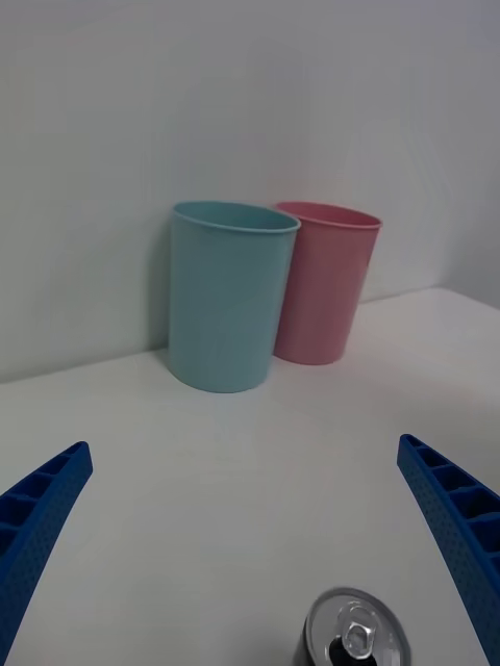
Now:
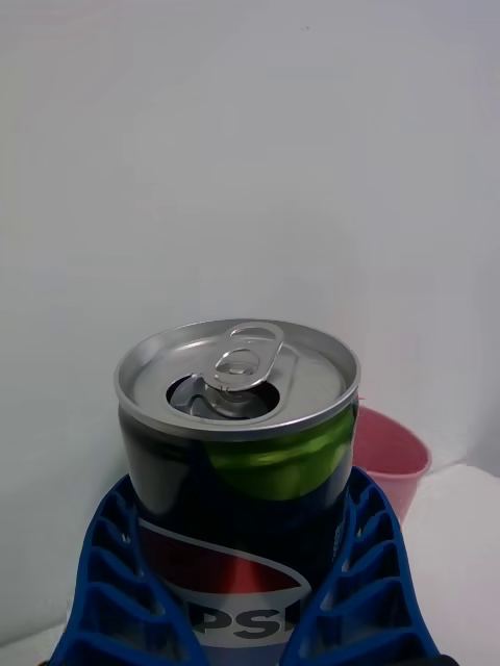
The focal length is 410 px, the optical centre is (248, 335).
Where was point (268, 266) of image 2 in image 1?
[252, 76]
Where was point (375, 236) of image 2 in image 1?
[339, 52]
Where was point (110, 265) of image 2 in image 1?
[140, 68]
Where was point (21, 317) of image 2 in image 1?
[87, 106]
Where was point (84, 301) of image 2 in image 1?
[126, 96]
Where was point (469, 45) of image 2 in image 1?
out of view
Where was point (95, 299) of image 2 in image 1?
[132, 95]
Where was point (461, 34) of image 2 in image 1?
out of view
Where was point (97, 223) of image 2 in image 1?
[128, 32]
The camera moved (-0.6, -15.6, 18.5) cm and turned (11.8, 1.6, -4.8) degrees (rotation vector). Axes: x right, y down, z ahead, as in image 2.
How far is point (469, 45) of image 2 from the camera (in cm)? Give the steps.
Match in image 1: out of view, so can't triangulate
Estimated depth ≈ 46.3 cm
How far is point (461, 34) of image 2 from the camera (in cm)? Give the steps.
Match in image 1: out of view, so can't triangulate
Estimated depth ≈ 45.2 cm
